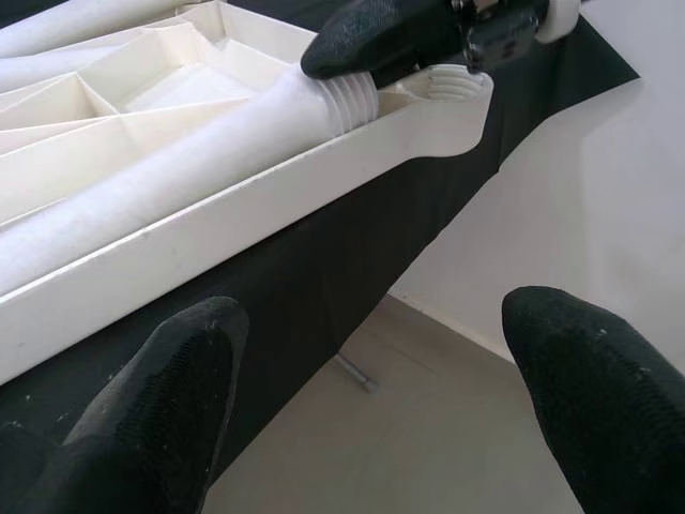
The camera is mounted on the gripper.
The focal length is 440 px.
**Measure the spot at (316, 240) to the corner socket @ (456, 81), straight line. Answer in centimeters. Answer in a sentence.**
As the crow flies, the spot at (316, 240) to the corner socket @ (456, 81) is 10.8cm.

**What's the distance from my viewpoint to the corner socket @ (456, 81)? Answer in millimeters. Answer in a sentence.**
Measured from the camera, the corner socket @ (456, 81) is 219mm away.

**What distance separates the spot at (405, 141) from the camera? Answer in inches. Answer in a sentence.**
The spot at (405, 141) is at a depth of 8.9in.

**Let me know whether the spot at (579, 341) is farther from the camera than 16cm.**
No.

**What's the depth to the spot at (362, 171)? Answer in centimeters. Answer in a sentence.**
In this image, the depth of the spot at (362, 171) is roughly 21.8cm.

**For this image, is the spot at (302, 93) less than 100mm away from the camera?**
No.

